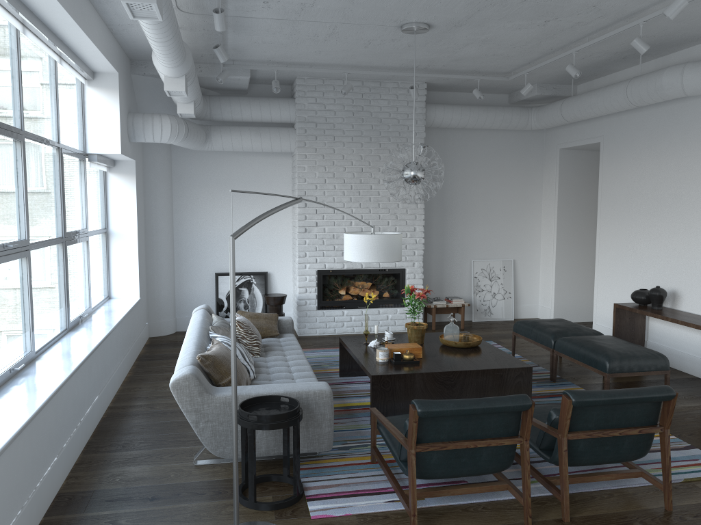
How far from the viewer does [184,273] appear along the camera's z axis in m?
7.93

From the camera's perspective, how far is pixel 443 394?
466cm

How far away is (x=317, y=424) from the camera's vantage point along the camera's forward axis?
376 cm

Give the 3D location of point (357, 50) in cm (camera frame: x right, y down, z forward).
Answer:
(7, -214, 612)

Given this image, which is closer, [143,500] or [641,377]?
[143,500]

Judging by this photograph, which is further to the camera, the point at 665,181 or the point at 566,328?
the point at 665,181

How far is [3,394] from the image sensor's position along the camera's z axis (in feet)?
11.3

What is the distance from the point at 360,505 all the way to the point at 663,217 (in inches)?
188

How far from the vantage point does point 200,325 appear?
502 centimetres

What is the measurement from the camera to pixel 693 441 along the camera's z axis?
4.32m

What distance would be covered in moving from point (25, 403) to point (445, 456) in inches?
89.8

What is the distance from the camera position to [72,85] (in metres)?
24.7

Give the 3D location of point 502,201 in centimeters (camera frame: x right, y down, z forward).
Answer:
(217, -88, 871)

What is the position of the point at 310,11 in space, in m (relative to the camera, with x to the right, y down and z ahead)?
(-0.32, -2.03, 4.90)

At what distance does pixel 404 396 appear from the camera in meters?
4.60

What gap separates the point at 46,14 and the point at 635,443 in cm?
454

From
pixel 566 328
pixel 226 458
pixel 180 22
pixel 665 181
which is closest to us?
pixel 226 458

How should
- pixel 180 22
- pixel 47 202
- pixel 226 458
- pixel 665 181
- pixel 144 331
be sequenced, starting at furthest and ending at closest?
pixel 47 202, pixel 144 331, pixel 665 181, pixel 180 22, pixel 226 458

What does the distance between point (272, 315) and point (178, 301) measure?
8.11 feet

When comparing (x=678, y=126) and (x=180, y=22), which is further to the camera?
(x=678, y=126)

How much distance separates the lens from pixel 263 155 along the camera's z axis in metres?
7.99

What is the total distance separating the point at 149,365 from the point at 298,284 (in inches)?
83.0

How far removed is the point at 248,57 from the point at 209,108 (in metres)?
1.12
